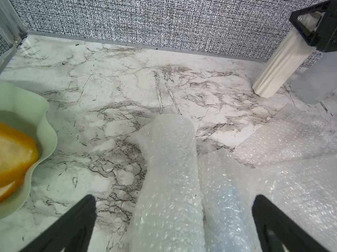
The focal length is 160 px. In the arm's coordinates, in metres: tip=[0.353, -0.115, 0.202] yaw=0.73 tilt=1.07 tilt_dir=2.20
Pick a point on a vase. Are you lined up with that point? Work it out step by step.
Vase: pixel (282, 65)
Spot straight below the gripper: (154, 214)
Gap right in the picture: about 0.257 m
Gap up in the picture: about 0.261 m
Picture right, in the arm's axes = (cos(yaw), sin(yaw)) = (cos(0.73), sin(0.73)) = (0.745, 0.667)
Picture up, in the arm's axes = (-sin(yaw), cos(yaw)) = (-0.667, 0.745)
Move = gap right * picture right + gap up * picture up = 0.257 * (0.745, 0.667) + 0.261 * (-0.667, 0.745) = (0.017, 0.366) m
New position = tip + move = (0.353, -0.115) + (0.017, 0.366) = (0.370, 0.251) m
Length of the move = sqrt(0.017^2 + 0.366^2) = 0.366 m
Lined up (within 0.02 m)? 0.366 >= 0.02, so no
